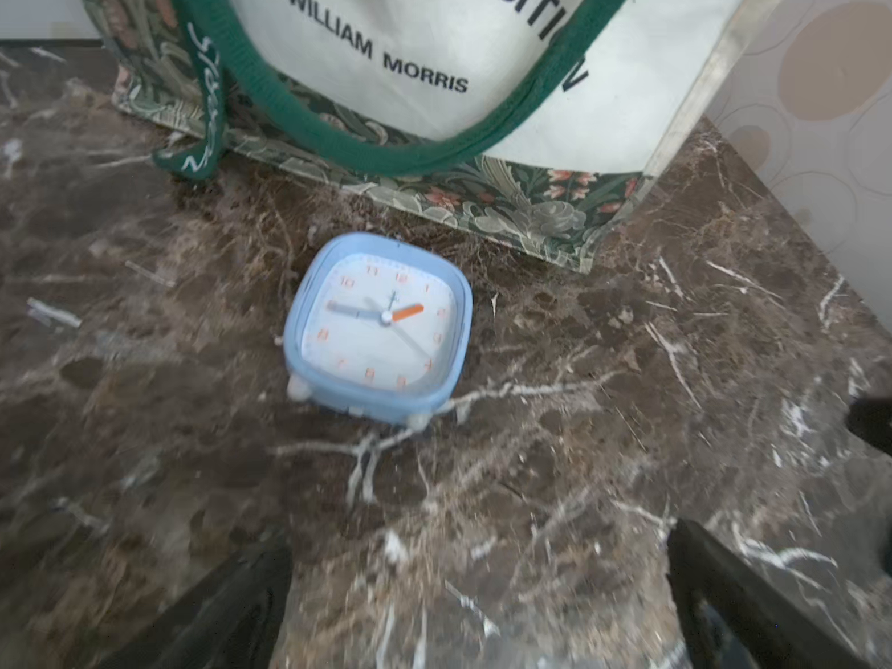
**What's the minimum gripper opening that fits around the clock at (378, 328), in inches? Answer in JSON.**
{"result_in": 3.6}

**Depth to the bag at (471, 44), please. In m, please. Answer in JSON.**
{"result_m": 0.151}

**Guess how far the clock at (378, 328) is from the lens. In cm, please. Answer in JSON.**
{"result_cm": 21.1}

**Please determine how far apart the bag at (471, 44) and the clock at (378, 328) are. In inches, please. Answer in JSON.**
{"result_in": 5.2}

